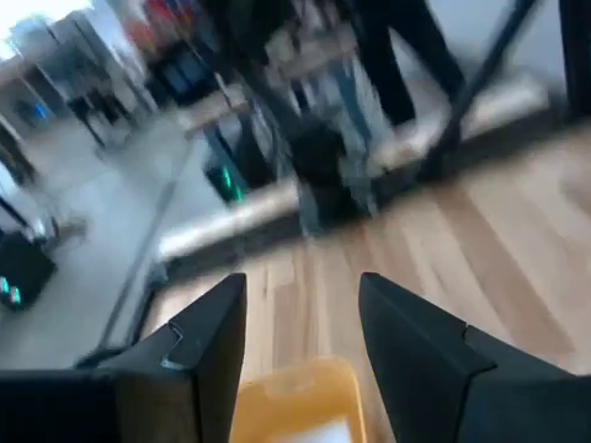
Q1. How far does the spot at pixel <473, 83> lie from the point of view of this shot?
(A) 55 cm
(B) 89 cm
(C) 144 cm
A1. A

Q2. From where the camera sits, does the spot at pixel <351, 309> lie nearer than the spot at pixel <559, 102>?
(A) Yes
(B) No
A2. A

Q3. The spot at pixel <133, 223> closer than the spot at pixel <587, 160>?
(A) No
(B) Yes
A3. A

Q4. Which is closer to the camera if you compare the spot at pixel <589, 123> and the spot at pixel <349, 395>?
(A) the spot at pixel <589, 123>
(B) the spot at pixel <349, 395>
A4. B

